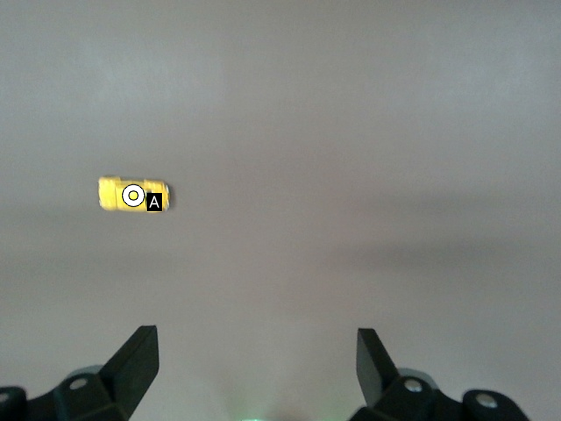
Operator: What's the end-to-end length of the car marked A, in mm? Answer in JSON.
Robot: {"estimate_mm": 105}
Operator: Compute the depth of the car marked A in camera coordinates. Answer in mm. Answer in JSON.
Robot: {"estimate_mm": 497}
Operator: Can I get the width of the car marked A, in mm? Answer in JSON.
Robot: {"estimate_mm": 46}
